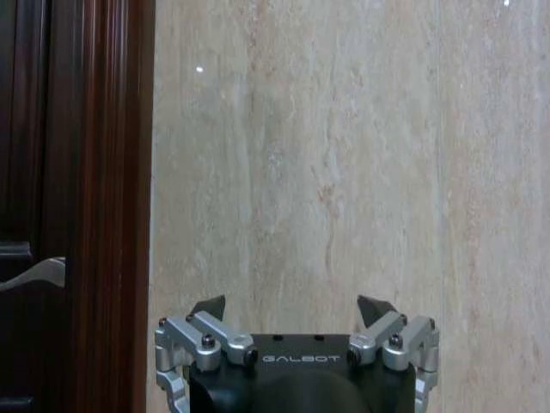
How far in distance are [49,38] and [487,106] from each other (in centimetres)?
47.4

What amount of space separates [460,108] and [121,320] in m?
0.292

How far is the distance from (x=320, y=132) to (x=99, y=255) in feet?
0.616

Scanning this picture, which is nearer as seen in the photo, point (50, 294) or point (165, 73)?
point (165, 73)

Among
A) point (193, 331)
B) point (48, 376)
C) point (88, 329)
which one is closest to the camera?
point (193, 331)

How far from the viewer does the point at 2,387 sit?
319 millimetres

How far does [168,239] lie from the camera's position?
228 mm

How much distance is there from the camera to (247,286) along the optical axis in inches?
8.81

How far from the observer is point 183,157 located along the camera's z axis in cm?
23.1

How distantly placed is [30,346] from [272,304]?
0.305m

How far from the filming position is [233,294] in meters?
0.224

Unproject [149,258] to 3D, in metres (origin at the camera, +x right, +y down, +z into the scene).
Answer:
(-0.104, 0.029, 0.226)

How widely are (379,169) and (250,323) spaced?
140 mm

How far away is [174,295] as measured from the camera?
0.225m

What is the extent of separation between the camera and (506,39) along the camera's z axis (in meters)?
0.227

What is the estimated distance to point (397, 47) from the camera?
229 millimetres

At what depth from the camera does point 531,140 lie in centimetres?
22.3

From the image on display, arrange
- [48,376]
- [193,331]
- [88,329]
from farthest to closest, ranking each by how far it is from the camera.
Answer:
[48,376] → [88,329] → [193,331]

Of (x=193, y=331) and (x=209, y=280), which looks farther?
(x=209, y=280)

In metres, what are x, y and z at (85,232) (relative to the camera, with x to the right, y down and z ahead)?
(-0.148, 0.013, 0.213)

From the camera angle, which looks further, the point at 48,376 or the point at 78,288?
the point at 48,376

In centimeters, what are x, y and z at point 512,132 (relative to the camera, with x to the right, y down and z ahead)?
(19.1, -4.8, 22.3)

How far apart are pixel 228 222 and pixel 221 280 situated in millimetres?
36
